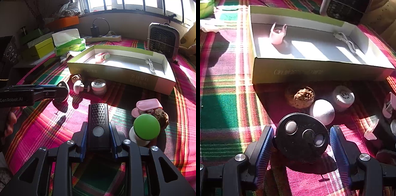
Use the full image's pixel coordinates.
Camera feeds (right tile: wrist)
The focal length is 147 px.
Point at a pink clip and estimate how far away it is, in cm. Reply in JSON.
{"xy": [277, 36], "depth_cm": 20.2}
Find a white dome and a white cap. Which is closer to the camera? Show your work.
White dome: at (322, 111), depth: about 13.7 cm
White cap: at (343, 94), depth: about 16.4 cm
Comparison: 13.7 < 16.4
Closer to the camera: white dome
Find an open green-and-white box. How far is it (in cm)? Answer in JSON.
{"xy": [321, 70], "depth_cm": 16.8}
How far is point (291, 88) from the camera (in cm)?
14.6
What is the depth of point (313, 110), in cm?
14.0
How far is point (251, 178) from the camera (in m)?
0.065
